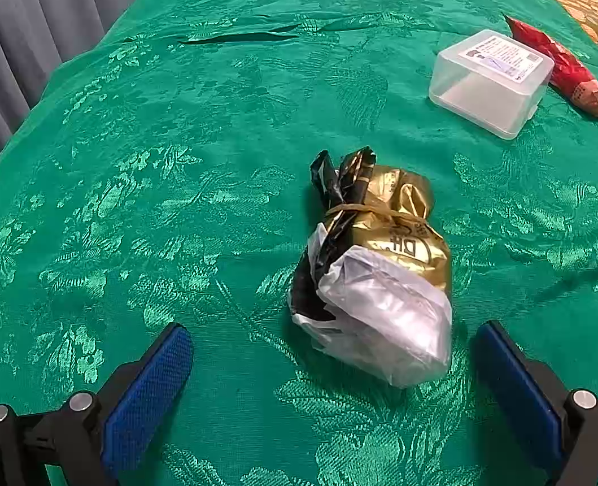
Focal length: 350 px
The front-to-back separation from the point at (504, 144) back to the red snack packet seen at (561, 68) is 28 millimeters.
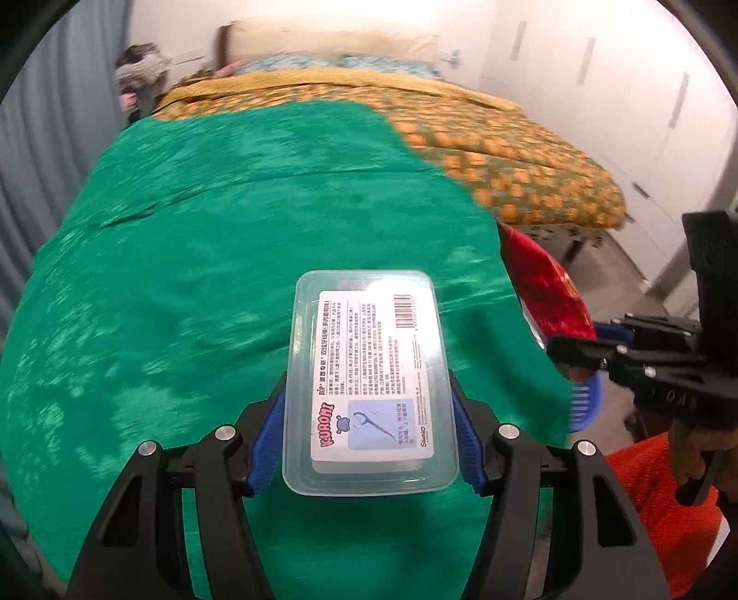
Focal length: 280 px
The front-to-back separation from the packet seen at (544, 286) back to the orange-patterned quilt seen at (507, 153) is 440 millimeters.
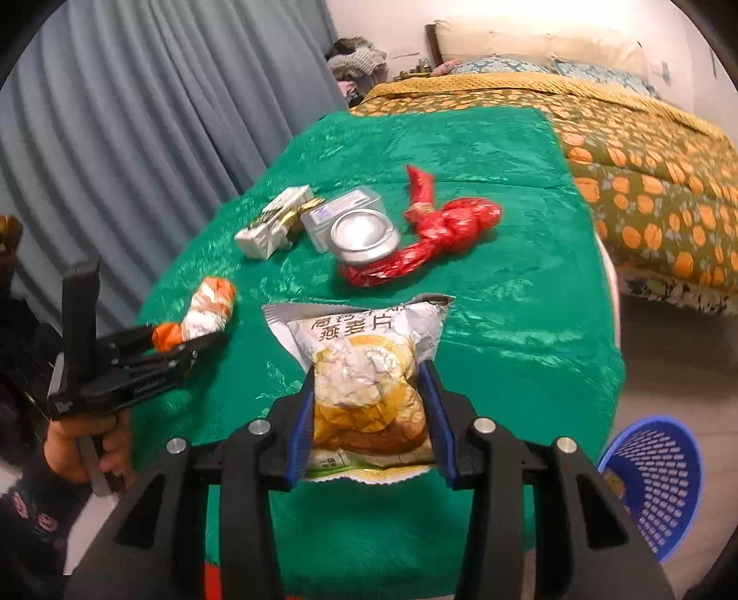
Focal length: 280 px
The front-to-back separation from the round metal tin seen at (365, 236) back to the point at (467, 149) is 182 millimeters.
